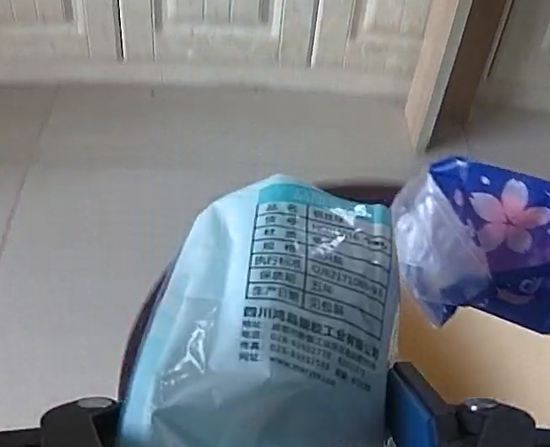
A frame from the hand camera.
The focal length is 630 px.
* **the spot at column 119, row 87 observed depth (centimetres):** 115.6
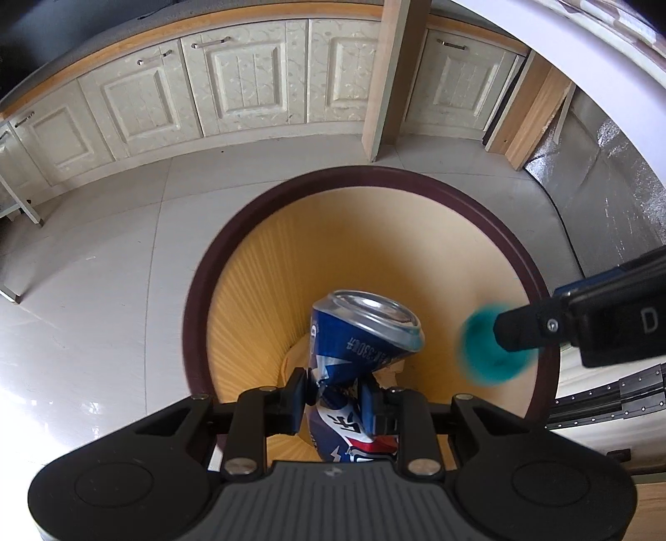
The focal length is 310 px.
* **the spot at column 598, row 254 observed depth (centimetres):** 73.5
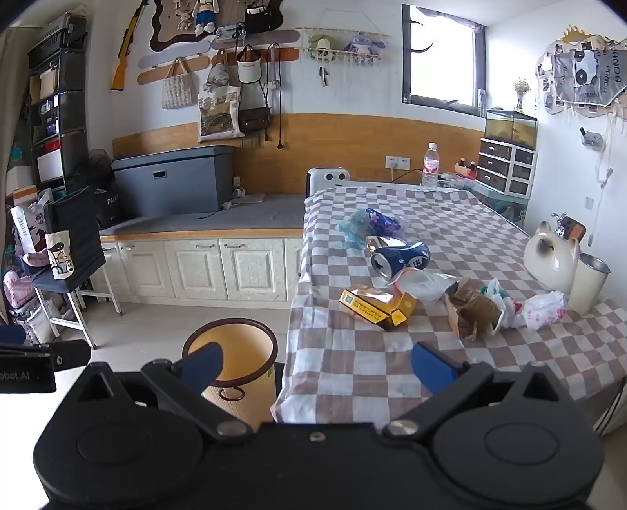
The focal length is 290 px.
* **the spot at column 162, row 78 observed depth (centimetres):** 145.7
